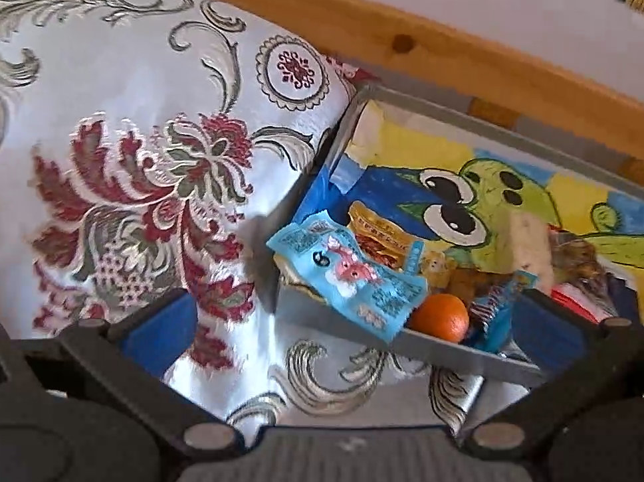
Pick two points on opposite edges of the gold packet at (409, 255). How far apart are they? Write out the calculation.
Actual size ≈ 8.4 cm
Edges: (349, 220), (449, 279)
Apparent size = √((449 - 349)² + (279 - 220)²) = 116 px
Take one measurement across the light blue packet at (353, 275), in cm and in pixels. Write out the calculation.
Actual size ≈ 9.2 cm
Edges: (280, 230), (412, 312)
Apparent size = √((412 - 280)² + (312 - 230)²) = 155 px
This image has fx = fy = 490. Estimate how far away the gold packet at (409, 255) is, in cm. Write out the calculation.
Distance from the camera = focal length × actual size / apparent size = 490 × 8.4 / 116 = 35.5 cm
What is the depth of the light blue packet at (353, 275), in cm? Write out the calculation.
Distance from the camera = focal length × actual size / apparent size = 490 × 9.2 / 155 = 29.1 cm
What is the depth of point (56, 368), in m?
0.08
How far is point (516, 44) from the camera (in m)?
0.51
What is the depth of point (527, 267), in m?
0.34
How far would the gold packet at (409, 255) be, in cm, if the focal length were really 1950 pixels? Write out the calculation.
Distance from the camera = focal length × actual size / apparent size = 1950 × 8.4 / 116 = 141.2 cm
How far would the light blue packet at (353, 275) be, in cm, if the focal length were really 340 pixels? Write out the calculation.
Distance from the camera = focal length × actual size / apparent size = 340 × 9.2 / 155 = 20.2 cm
